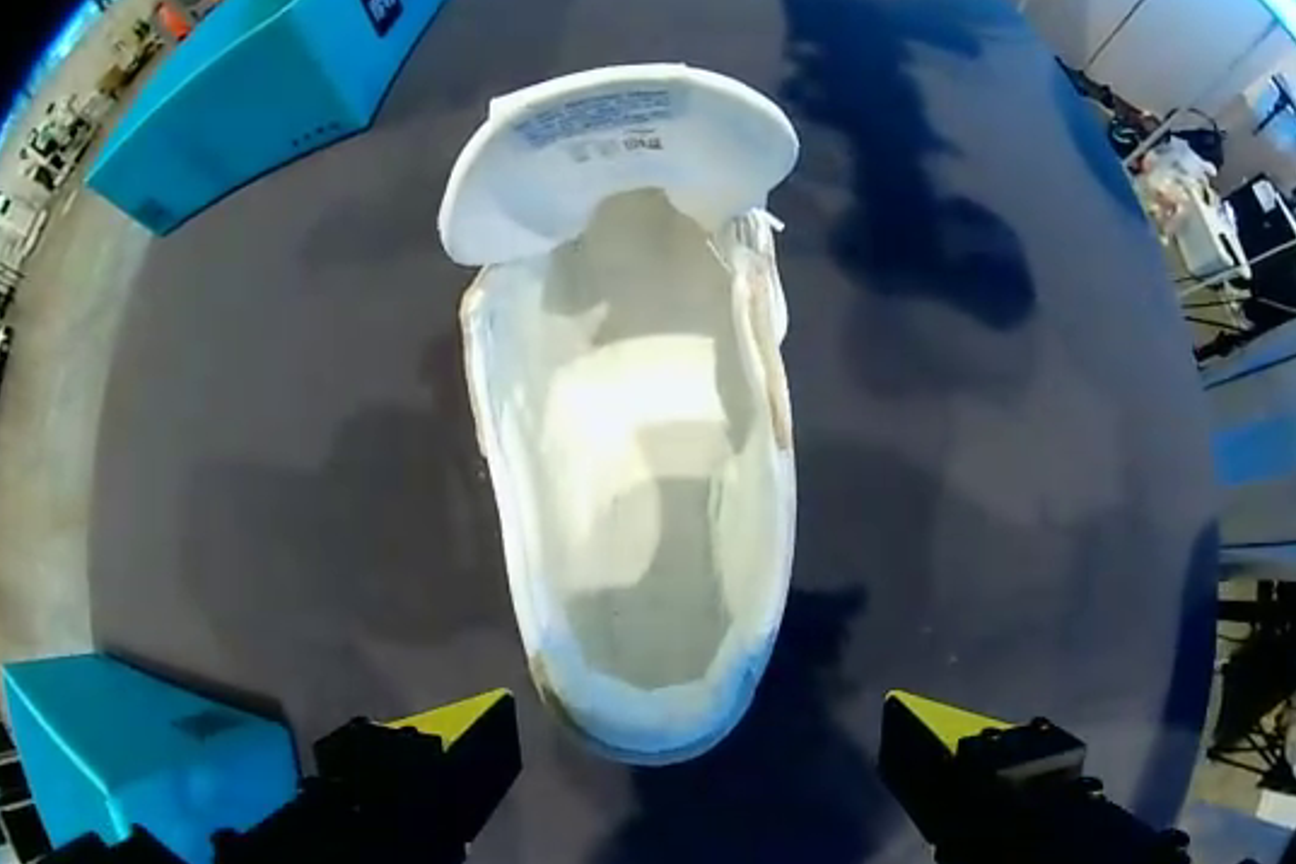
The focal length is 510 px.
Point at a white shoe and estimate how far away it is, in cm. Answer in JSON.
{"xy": [565, 162], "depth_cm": 8.9}
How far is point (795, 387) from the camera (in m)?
0.232
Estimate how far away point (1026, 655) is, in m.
0.225
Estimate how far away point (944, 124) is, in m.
0.257
